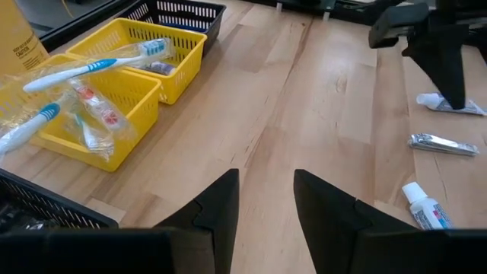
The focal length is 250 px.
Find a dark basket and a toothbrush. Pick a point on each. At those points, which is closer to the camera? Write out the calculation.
Dark basket: pixel (190, 15), depth ≈ 45.8 cm
Toothbrush: pixel (153, 48), depth ≈ 32.9 cm
Compare the depths: 32.9 < 45.8
Closer to the camera: toothbrush
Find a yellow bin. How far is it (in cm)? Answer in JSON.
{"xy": [124, 31], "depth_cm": 39.0}
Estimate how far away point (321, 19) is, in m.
0.543
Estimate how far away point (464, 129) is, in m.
0.338
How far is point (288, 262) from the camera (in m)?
0.216
